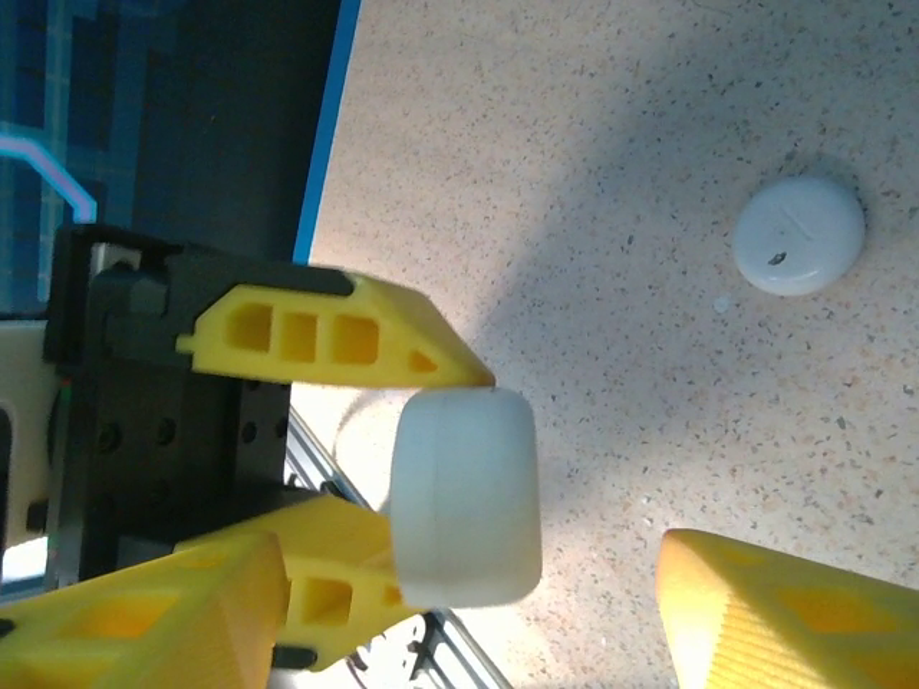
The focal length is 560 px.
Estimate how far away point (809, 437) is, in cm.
23.9
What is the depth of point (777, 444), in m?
0.249
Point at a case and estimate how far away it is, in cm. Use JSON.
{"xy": [467, 495], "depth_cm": 10.6}
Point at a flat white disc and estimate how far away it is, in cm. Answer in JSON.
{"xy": [799, 234], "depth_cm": 22.5}
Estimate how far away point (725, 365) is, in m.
0.267
